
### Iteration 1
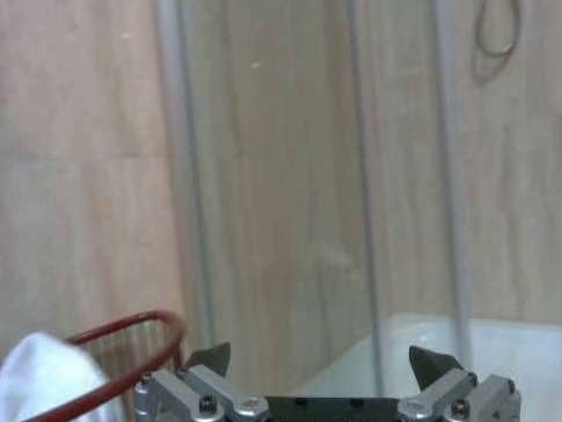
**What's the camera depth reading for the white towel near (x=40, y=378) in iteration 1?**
47.1 cm


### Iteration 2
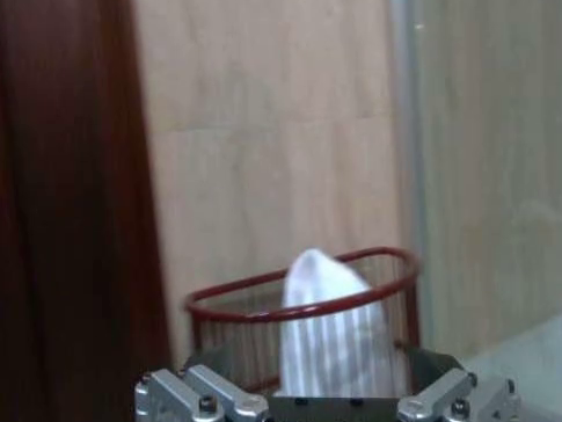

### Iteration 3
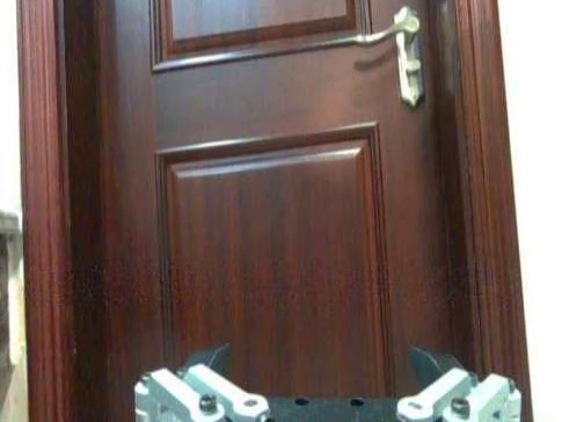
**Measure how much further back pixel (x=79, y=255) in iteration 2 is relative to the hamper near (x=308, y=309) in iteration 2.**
18.9 cm

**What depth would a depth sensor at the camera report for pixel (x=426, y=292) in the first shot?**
129.3 cm

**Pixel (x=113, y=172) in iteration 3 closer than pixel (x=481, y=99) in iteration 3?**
no

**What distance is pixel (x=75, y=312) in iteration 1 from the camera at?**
58.8 cm

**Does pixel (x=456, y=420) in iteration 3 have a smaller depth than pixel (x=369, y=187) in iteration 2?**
yes

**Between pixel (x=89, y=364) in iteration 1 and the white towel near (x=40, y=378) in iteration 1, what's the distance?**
5.4 cm

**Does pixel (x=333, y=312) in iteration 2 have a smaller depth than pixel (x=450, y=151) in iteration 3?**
yes

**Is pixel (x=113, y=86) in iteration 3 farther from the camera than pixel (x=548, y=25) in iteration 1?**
no

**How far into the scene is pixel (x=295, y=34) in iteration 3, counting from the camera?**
77.6 cm

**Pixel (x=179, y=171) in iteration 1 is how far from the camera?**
73.1 cm

